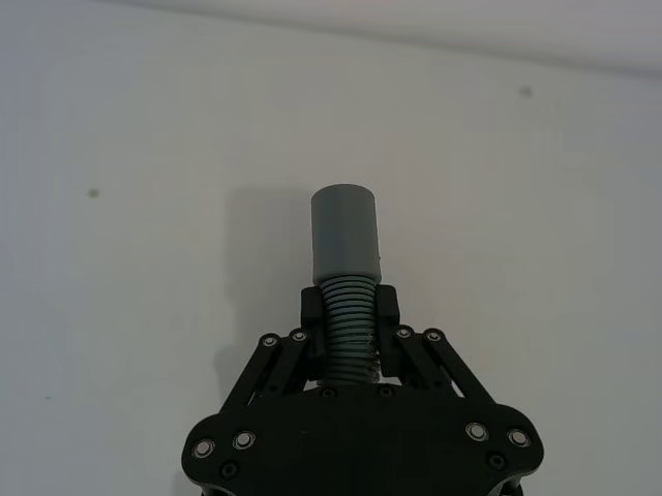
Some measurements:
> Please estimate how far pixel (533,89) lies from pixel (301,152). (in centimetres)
Approximately 14.8 centimetres
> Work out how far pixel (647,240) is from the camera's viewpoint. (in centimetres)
Approximately 20.4 centimetres
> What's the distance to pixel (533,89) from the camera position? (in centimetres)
Approximately 24.5 centimetres
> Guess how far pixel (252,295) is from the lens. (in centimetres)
Approximately 18.3 centimetres
